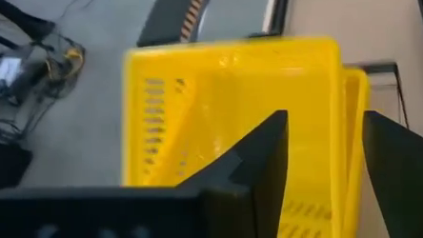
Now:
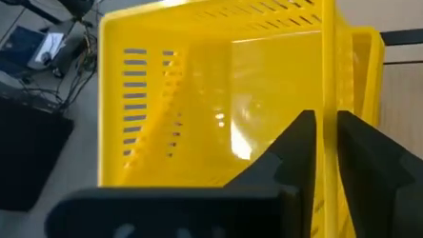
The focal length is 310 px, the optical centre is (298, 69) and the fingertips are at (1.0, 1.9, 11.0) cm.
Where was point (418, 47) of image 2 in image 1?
[374, 75]
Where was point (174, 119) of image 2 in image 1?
[185, 141]
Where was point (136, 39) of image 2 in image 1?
[158, 74]
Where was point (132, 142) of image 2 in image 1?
[151, 161]
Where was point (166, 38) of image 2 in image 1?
[184, 73]
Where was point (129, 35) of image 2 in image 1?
[152, 71]
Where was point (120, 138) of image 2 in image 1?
[142, 157]
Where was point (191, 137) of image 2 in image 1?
[199, 157]
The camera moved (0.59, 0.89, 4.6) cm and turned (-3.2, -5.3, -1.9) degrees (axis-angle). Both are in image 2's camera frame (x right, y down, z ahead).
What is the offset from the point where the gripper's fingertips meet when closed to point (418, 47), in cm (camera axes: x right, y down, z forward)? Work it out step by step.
Match in image 1: (374, 75)
Lens distortion: small
Without the rotation = (374, 75) rotated by (3.2, 5.3, 1.9) degrees = (405, 61)
Disparity in y = 61 - 47 = 14 px
Pixels from centre = 61 - 69 = -8 px
Depth = (focal length * move down - pixels from centre * move ahead) / disparity = (310 * 0.89 - (-8) * 4.6) / 14 = (275.9 - (-36.8)) / 14 = 312.7 / 14 = 22.3 cm
Right of the camera: about 8.8 cm
Down from the camera: about -1.7 cm
From the fingertips = (right, down, depth) - fingertips = (8.8, -1.7, 22.3) - (1.0, 1.9, 11.0) = (7.8, -3.6, 11.3) cm
Would the fingertips close on that exact spot? no
